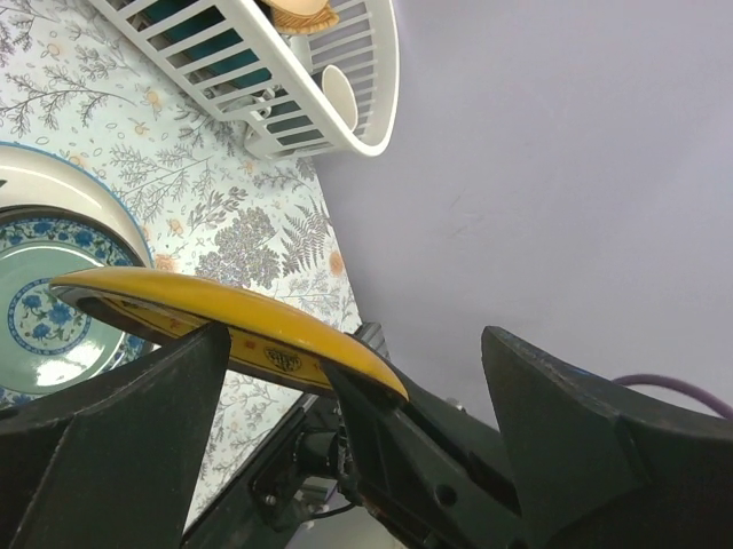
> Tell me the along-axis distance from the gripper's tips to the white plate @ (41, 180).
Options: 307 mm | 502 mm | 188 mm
188 mm
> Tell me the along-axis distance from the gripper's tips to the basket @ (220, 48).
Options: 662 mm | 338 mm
338 mm
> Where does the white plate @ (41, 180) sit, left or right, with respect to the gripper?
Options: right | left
left
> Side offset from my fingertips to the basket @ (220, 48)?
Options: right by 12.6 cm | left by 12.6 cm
left by 12.6 cm
